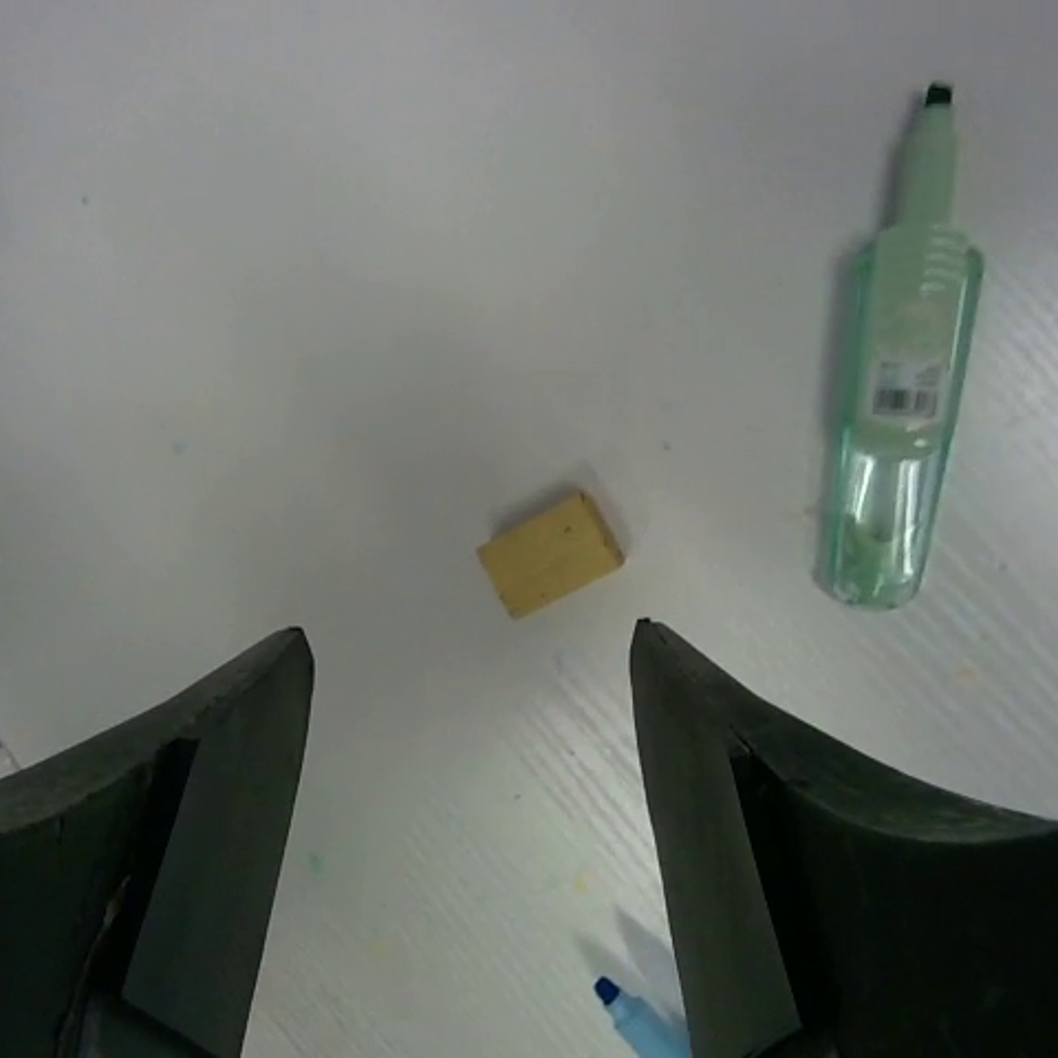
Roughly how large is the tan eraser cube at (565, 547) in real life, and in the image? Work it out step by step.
Real span ≈ 3.4 cm
Edge pixels: (492, 584), (606, 527)
Apparent span = sqrt((606 - 492)^2 + (584 - 527)^2) = 127 px
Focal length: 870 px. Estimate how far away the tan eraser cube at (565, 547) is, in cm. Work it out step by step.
Depth = focal length * real span / apparent span = 870 * 3.4 / 127 = 23.3 cm
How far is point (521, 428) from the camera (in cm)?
23.2
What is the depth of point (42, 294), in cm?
27.6
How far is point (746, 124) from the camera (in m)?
0.205
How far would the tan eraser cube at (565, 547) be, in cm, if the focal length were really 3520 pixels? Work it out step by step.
Depth = focal length * real span / apparent span = 3520 * 3.4 / 127 = 94.2 cm
